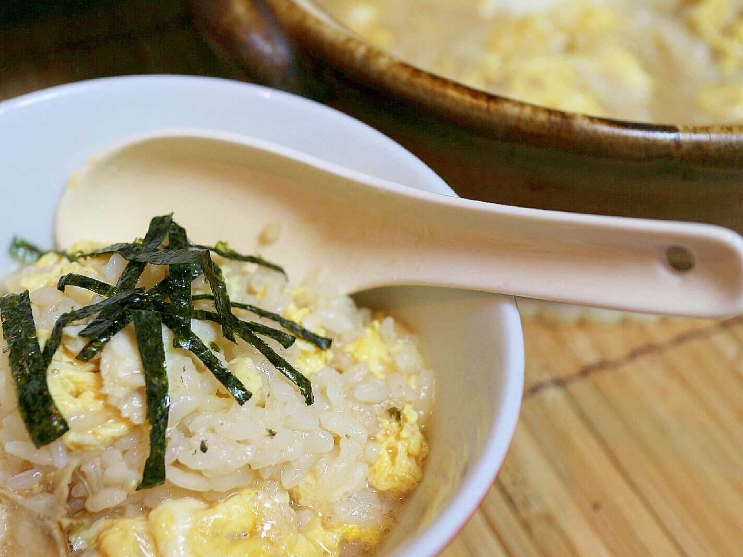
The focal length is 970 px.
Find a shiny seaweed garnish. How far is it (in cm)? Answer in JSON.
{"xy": [166, 314], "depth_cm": 17.2}
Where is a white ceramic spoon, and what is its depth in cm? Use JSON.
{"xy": [399, 229], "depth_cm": 18.6}
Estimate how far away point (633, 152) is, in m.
0.187
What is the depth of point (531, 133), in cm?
19.1
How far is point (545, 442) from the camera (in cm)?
21.4
